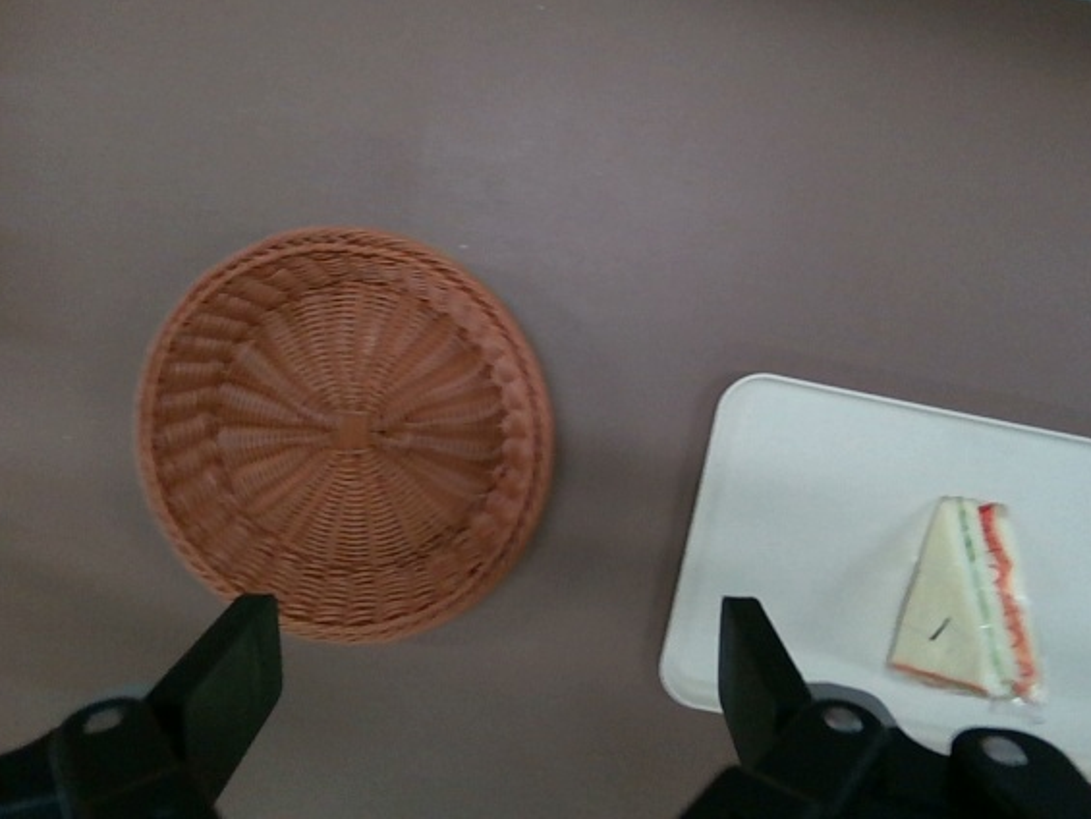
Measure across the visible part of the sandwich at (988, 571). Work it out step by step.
Physical span ≈ 14.3 cm
Edge pixels: (959, 688), (1004, 508)
Apparent span = √((1004 − 959)² + (688 − 508)²) = 186 px
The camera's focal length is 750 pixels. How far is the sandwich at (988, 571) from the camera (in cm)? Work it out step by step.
Distance from the camera = focal length × physical span ÷ apparent span = 750 × 14.3 ÷ 186 = 57.7 cm
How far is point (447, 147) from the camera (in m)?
0.55
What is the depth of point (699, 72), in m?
0.55
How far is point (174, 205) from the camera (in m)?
0.56
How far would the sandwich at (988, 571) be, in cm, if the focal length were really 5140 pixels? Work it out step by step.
Distance from the camera = focal length × physical span ÷ apparent span = 5140 × 14.3 ÷ 186 = 395.2 cm
